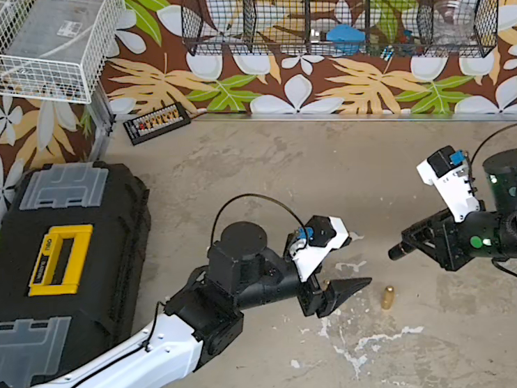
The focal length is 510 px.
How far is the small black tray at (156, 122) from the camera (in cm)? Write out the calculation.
Actual span ≈ 14.2 cm
Edges: (127, 133), (185, 111)
Span in pixels = √((185 - 127)² + (133 - 111)²) = 62 px
Depth = focal length · actual span / span in pixels = 510 · 14.2 / 62 = 116.8 cm
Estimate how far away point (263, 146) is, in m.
1.175
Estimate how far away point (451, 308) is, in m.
0.933
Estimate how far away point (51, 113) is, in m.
1.048
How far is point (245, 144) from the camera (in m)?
1.189
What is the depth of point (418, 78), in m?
1.182
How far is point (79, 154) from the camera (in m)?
1.178
